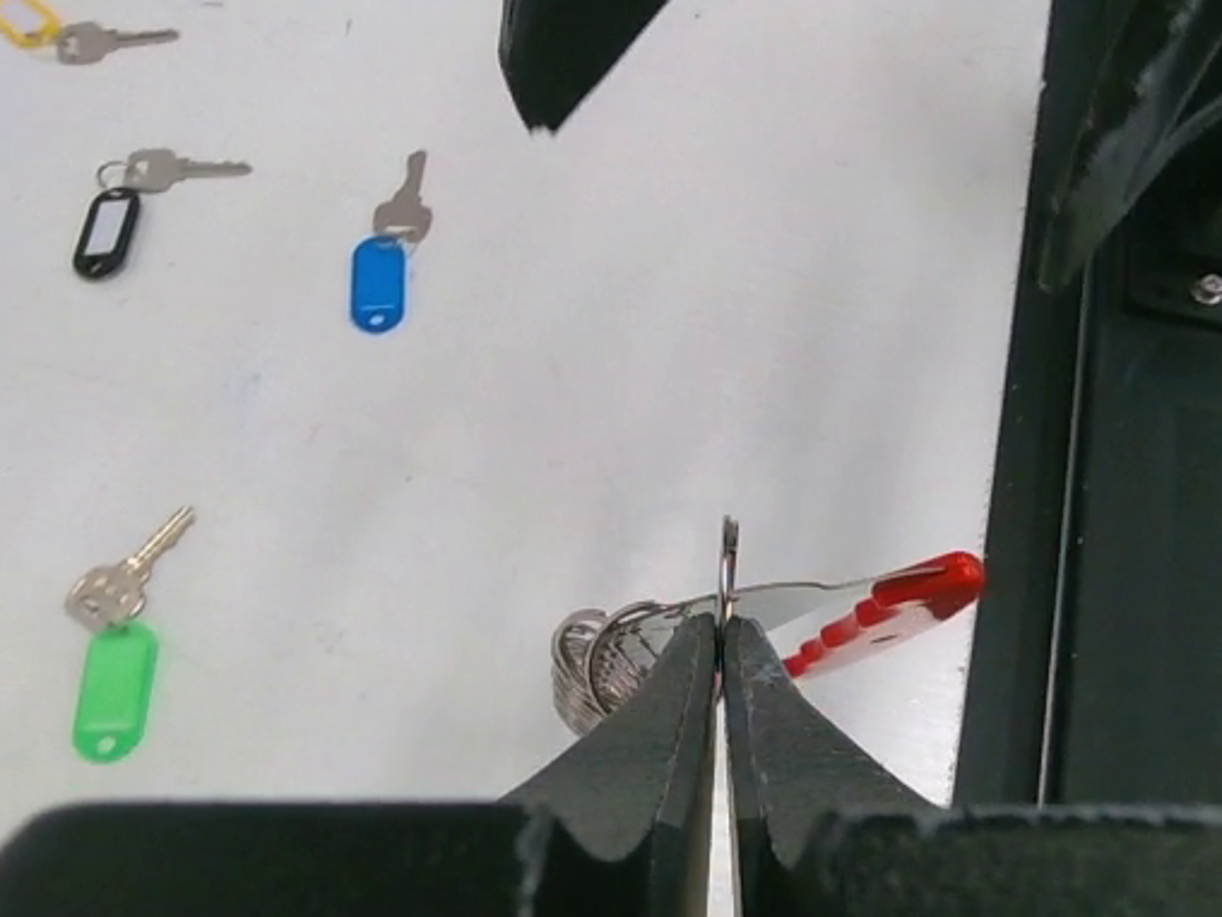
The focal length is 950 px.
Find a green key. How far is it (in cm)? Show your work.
Position in the image: (123, 658)
Edge pixels: (103, 760), (128, 623)
Size in the image = √((128 − 103)² + (760 − 623)²) = 139 px
True size ≈ 4.7 cm
Distance from the camera = focal length × true size ÷ size in the image = 950 × 4.7 ÷ 139 = 32.1 cm
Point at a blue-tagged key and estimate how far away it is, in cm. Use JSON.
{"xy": [378, 263], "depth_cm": 40.1}
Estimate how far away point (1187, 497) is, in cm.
38.4
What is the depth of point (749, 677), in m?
0.115
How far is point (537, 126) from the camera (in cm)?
12.9
